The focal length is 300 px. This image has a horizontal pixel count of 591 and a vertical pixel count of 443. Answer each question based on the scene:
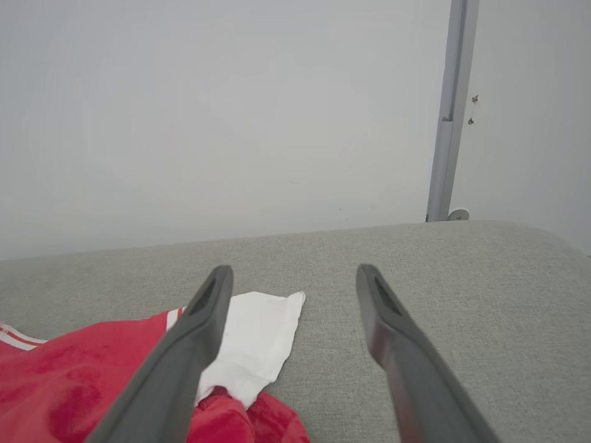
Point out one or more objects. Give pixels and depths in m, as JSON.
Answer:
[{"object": "grey vertical post", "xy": [448, 110], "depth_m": 0.567}, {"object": "pale wall", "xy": [170, 110], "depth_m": 0.511}]

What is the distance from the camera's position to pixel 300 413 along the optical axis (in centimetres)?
22.3

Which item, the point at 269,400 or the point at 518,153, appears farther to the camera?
the point at 518,153

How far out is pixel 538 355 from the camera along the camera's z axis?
0.248m

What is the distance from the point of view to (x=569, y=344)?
255 millimetres

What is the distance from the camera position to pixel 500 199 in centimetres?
67.0

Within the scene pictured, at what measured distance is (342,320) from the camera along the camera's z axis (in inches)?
11.53

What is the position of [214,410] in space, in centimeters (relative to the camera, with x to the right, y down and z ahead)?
(-5.2, 12.1, 19.3)

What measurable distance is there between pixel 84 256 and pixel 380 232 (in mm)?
451

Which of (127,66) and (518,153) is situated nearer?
(127,66)

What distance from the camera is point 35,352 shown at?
24.8 centimetres

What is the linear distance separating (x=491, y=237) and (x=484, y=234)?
0.011 m

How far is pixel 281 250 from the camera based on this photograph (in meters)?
0.413

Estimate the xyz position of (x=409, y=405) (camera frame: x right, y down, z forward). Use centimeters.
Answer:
(2.5, 4.0, 6.7)

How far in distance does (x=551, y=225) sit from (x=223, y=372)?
0.806 meters

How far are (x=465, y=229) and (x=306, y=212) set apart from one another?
0.283 meters

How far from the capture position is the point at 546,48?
52.3 cm

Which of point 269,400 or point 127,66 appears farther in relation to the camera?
point 127,66
